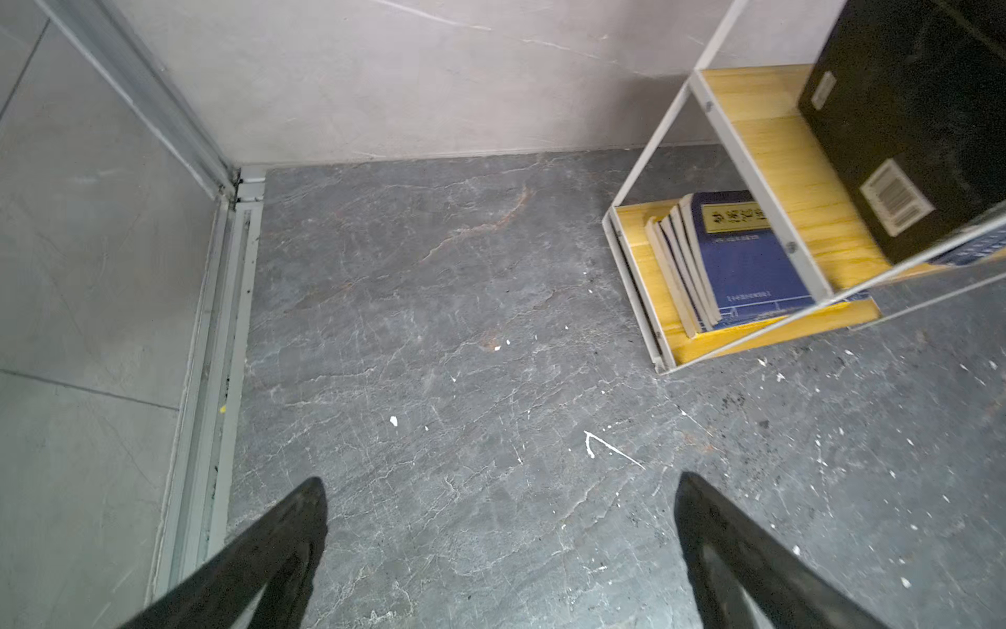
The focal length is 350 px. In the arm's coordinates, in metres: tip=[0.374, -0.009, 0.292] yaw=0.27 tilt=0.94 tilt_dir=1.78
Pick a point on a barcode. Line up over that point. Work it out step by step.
Barcode: at (896, 199)
Going straight down, the gripper lands at: (474, 493)
Error right in the picture ≈ 0.257 m
Error up in the picture ≈ 0.153 m
Picture right, in the arm's axes = (cos(yaw), sin(yaw)) = (cos(0.27), sin(0.27)) = (0.964, 0.267)
Picture up, in the arm's axes = (-sin(yaw), cos(yaw)) = (-0.267, 0.964)
Move = error right * picture right + error up * picture up = 0.257 * (0.964, 0.267) + 0.153 * (-0.267, 0.964) = (0.207, 0.216) m
Goal = tip + move = (0.374, -0.009) + (0.207, 0.216) = (0.581, 0.207) m
Length of the move = sqrt(0.207^2 + 0.216^2) = 0.299 m
Lined up before the move (within 0.02 m)? 0.299 >= 0.02, so no
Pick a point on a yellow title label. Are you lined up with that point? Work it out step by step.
Yellow title label: at (724, 217)
Going straight down, the gripper lands at: (474, 493)
Error right in the picture ≈ 0.263 m
Error up in the picture ≈ 0.249 m
Picture right, in the arm's axes = (cos(yaw), sin(yaw)) = (cos(0.27), sin(0.27)) = (0.964, 0.267)
Picture up, in the arm's axes = (-sin(yaw), cos(yaw)) = (-0.267, 0.964)
Move = error right * picture right + error up * picture up = 0.263 * (0.964, 0.267) + 0.249 * (-0.267, 0.964) = (0.187, 0.310) m
Goal = tip + move = (0.374, -0.009) + (0.187, 0.310) = (0.561, 0.301) m
Length of the move = sqrt(0.187^2 + 0.310^2) = 0.362 m
Lined up (within 0.02 m)? 0.362 >= 0.02, so no
